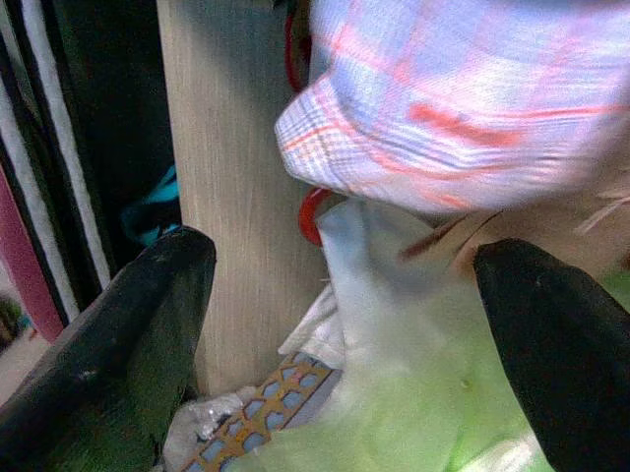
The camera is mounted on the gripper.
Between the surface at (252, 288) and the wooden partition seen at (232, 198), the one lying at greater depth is the surface at (252, 288).
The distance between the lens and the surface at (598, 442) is 6.4 centimetres.
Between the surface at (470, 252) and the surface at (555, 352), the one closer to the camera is the surface at (555, 352).
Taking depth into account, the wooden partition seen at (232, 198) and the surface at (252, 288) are 14.5 centimetres apart.
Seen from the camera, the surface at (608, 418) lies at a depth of 6.1 centimetres.
